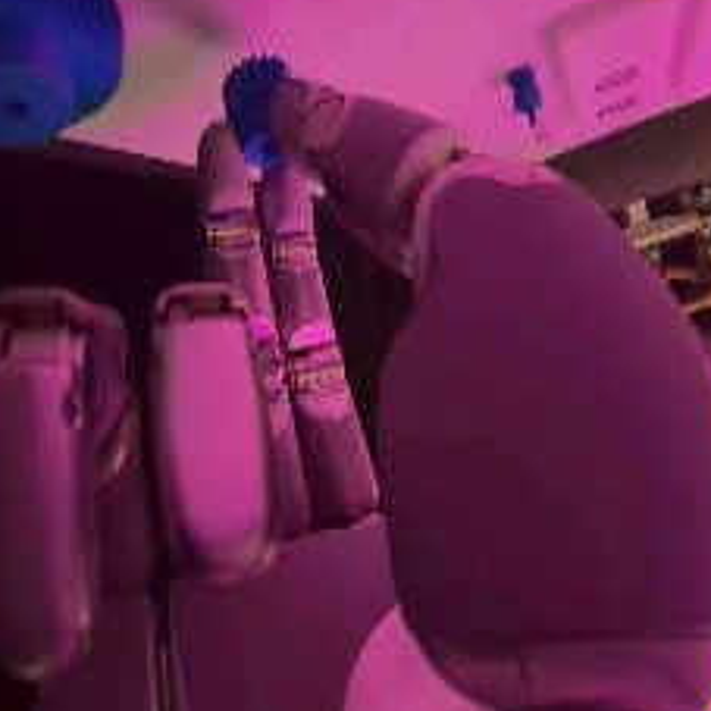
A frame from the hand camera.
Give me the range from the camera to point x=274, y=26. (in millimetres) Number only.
113
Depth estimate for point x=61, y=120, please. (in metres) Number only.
0.093
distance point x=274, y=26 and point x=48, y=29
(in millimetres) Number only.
67
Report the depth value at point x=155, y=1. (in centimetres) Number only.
9.0
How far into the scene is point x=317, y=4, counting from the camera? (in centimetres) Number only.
10.8
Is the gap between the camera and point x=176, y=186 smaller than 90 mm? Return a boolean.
False
